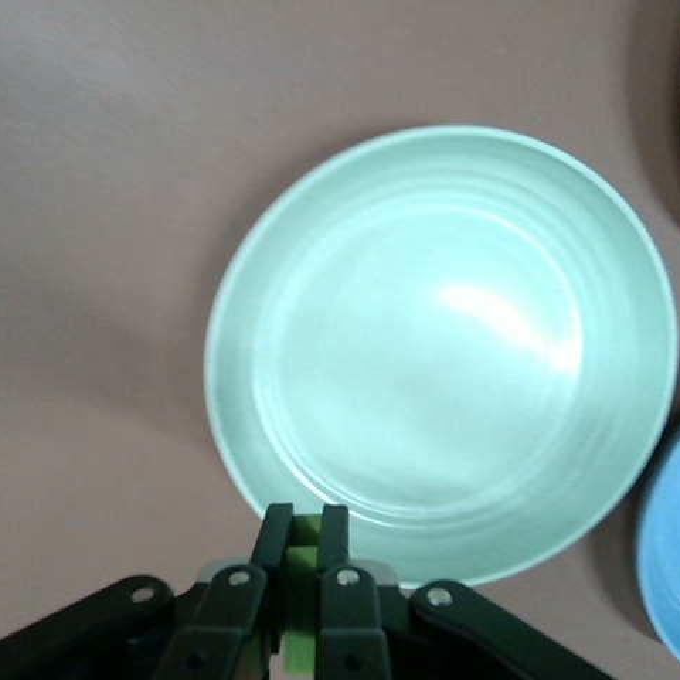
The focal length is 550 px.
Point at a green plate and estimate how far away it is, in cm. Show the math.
Pixel: (442, 347)
Edges: (239, 249), (652, 449)
Size in pixels = √((652 − 239)² + (449 − 249)²) = 459 px
Actual size ≈ 19.8 cm
Distance = focal length × actual size ÷ size in pixels = 550 × 19.8 ÷ 459 = 23.7 cm
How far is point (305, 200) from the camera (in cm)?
21.1
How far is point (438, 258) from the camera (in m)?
0.238
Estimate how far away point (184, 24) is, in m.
0.216
